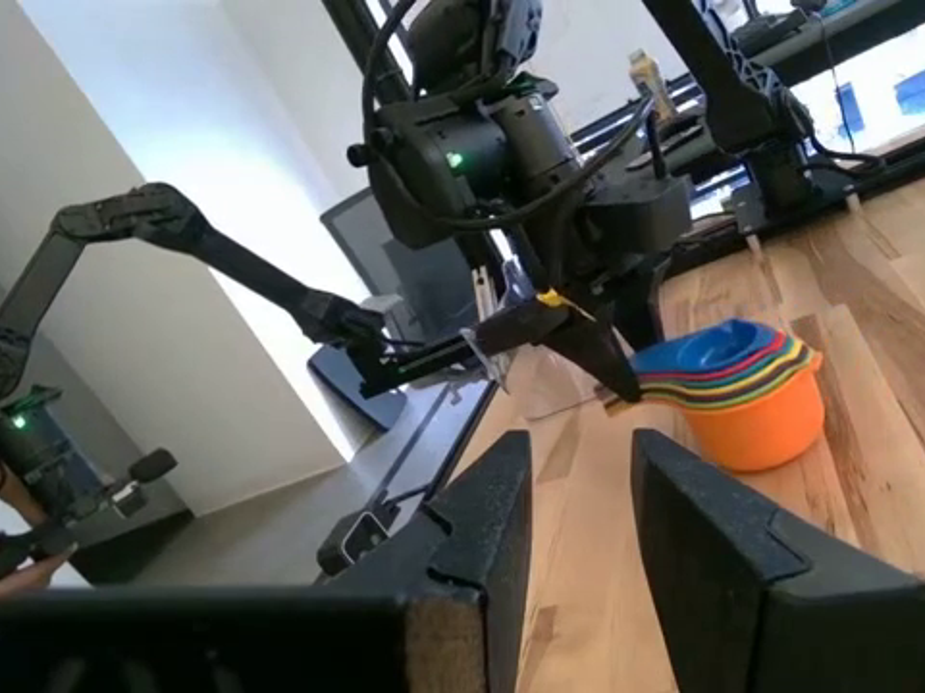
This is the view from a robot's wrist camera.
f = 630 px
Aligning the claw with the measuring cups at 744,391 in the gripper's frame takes 10.7 cm to the right and 8.7 cm down.
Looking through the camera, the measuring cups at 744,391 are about 34.4 cm away.
